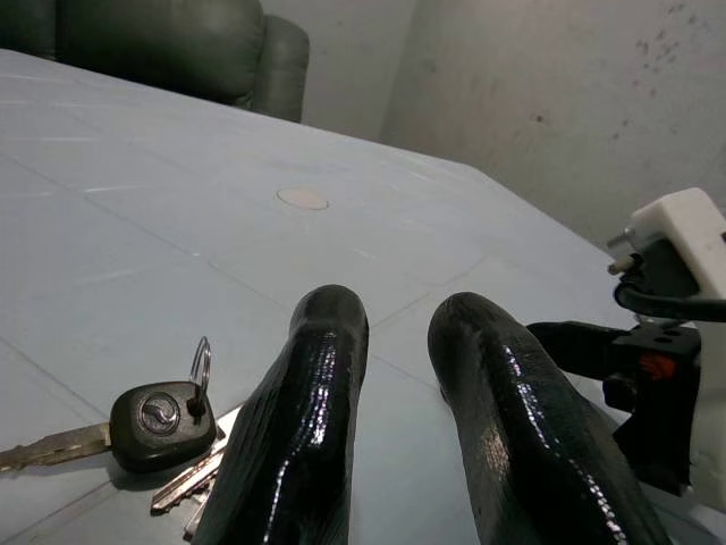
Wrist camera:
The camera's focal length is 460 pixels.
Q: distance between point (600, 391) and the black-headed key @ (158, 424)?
0.241 metres.
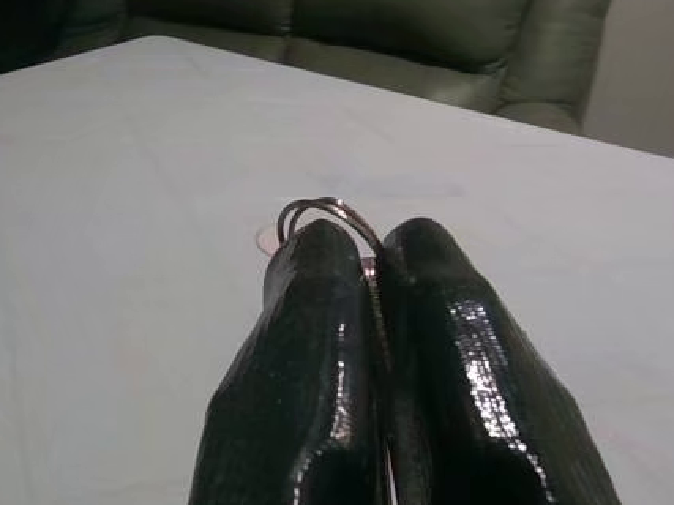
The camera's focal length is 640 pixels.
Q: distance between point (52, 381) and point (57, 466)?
0.045 metres.
